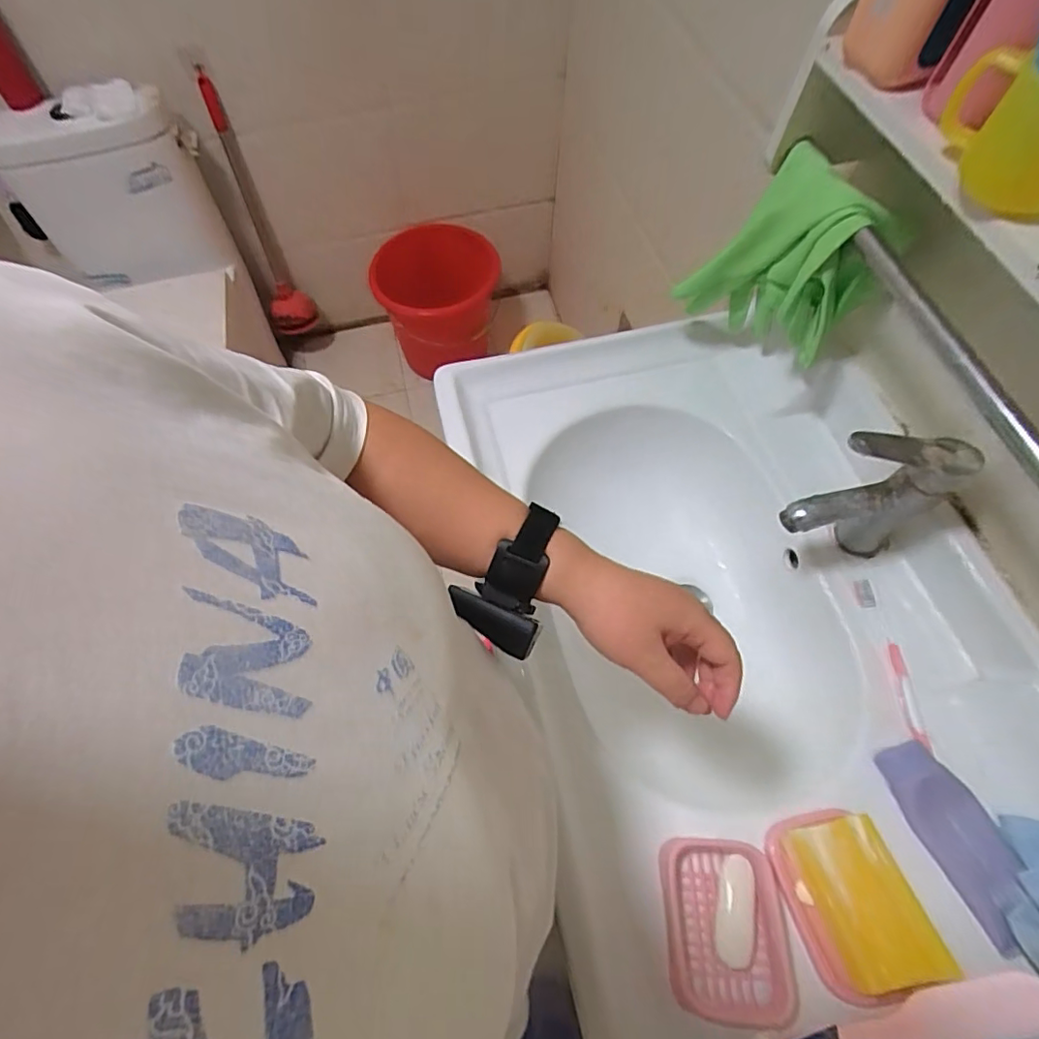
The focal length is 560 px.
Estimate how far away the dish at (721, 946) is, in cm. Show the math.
Opposite edges: (723, 840), (740, 1030)
Physical span ≈ 15.7 cm
Span in the image = sqrt((740 - 723)^2 + (1030 - 840)^2) = 191 px
Distance from the camera = focal length * physical span / span in the image = 560 * 15.7 / 191 = 46.0 cm
